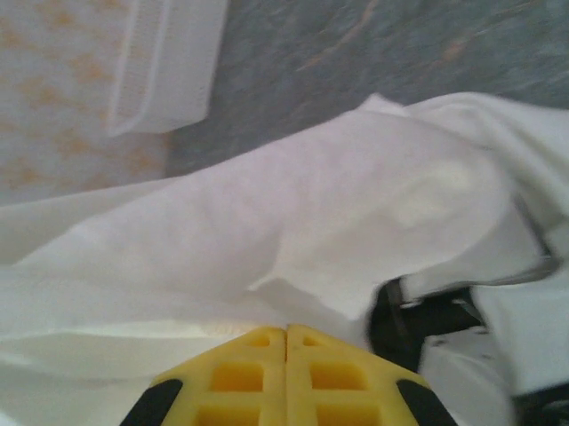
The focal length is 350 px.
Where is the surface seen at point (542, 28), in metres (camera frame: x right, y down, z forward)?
(0.160, -0.114, 0.217)

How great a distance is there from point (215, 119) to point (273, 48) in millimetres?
146

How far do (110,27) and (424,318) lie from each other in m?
0.754

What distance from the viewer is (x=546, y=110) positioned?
0.204m

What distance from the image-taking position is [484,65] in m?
0.241

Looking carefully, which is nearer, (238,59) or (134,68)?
(238,59)

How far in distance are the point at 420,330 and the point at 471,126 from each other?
13.2 centimetres

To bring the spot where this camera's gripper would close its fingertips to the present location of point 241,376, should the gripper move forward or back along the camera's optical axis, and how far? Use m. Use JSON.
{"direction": "back", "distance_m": 0.021}

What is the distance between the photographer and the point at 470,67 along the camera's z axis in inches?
9.75

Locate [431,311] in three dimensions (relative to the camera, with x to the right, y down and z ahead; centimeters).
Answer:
(7.6, 5.4, 18.3)

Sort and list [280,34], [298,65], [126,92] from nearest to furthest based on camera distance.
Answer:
[298,65] → [280,34] → [126,92]

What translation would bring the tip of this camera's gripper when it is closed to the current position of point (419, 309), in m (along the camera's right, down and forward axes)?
(0.069, 0.017, 0.089)

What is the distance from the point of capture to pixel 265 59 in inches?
18.04

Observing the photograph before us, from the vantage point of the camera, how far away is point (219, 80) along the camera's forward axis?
553mm

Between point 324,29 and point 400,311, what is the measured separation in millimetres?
319

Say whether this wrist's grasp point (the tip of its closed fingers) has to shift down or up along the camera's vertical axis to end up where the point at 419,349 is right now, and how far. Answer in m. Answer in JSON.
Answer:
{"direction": "down", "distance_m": 0.036}

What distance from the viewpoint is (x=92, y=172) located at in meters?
0.660

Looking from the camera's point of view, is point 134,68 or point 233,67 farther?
point 134,68

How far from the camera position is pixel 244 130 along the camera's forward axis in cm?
46.7

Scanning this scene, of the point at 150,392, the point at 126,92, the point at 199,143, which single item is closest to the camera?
the point at 150,392

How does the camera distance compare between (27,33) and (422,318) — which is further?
(27,33)

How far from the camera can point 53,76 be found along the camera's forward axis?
0.610m

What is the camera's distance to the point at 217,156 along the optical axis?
0.515 m

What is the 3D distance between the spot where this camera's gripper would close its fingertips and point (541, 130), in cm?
18.3

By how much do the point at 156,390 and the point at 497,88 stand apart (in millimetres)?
262

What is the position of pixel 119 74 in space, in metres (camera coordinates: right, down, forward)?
(-0.327, -0.262, 0.668)

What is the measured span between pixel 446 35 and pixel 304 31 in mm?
189
